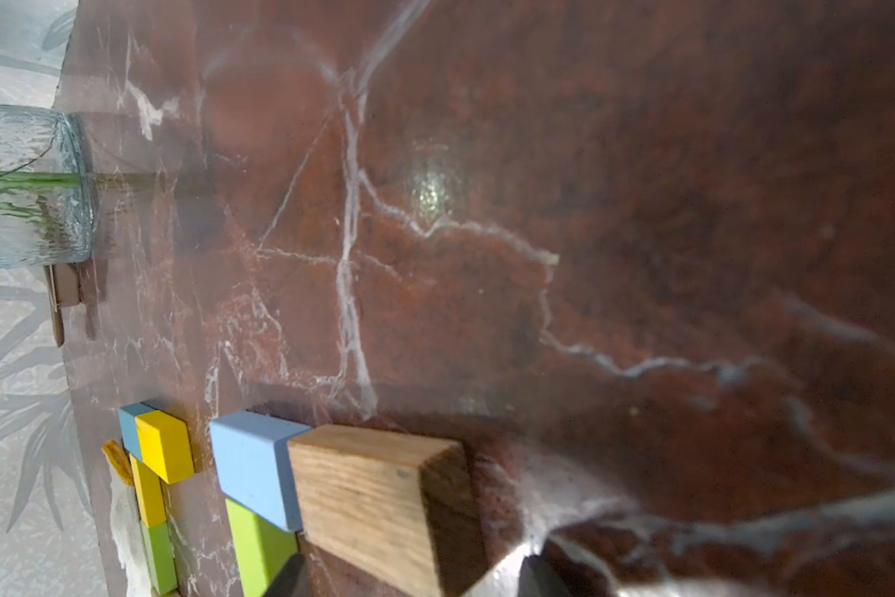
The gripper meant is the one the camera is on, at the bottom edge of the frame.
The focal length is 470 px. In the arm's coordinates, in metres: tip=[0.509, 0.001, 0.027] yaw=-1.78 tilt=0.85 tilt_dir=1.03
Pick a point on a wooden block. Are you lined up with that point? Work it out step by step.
Wooden block: at (382, 508)
Spot straight below the gripper: (437, 557)
Gap right in the picture ≈ -0.015 m
Gap up in the picture ≈ 0.004 m
Picture right, in the arm's axes = (cos(yaw), sin(yaw)) = (cos(-1.78), sin(-1.78)) = (-0.208, -0.978)
Picture up, in the arm's axes = (-sin(yaw), cos(yaw)) = (0.978, -0.208)
Move = gap right × picture right + gap up × picture up = -0.015 × (-0.208, -0.978) + 0.004 × (0.978, -0.208) = (0.007, 0.014) m
New position = tip + move = (0.509, 0.001) + (0.007, 0.014) = (0.516, 0.015) m
Length of the move = √(0.007² + 0.014²) = 0.016 m
Lined up (within 0.02 m)? 0.016 < 0.02, so yes
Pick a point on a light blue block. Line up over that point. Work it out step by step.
Light blue block: at (255, 467)
Spot straight below the gripper: (437, 557)
Gap right in the picture ≈ -0.084 m
Gap up in the picture ≈ -0.017 m, after correcting for the viewing angle (in raw pixels, the point is above the landing spot)
Picture right, in the arm's axes = (cos(yaw), sin(yaw)) = (cos(-1.78), sin(-1.78)) = (-0.208, -0.978)
Picture up, in the arm's axes = (-sin(yaw), cos(yaw)) = (0.978, -0.208)
Move = gap right × picture right + gap up × picture up = -0.084 × (-0.208, -0.978) + (-0.017) × (0.978, -0.208) = (0.001, 0.086) m
New position = tip + move = (0.509, 0.001) + (0.001, 0.086) = (0.510, 0.087) m
Length of the move = √(0.001² + 0.086²) = 0.086 m
Lined up already (within 0.02 m)? 0.086 ≥ 0.02, so no
